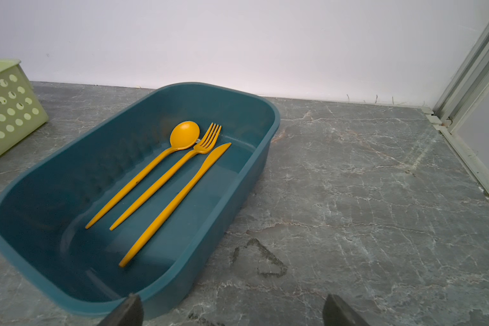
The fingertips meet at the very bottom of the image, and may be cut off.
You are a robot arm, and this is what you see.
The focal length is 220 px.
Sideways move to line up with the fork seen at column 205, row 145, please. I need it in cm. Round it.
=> Estimate: 3 centimetres left.
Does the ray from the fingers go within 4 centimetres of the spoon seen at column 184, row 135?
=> No.
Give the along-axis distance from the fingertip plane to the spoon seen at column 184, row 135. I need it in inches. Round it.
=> Approximately 9 inches.
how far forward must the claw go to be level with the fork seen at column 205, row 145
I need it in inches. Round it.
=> The fork seen at column 205, row 145: 8 inches.
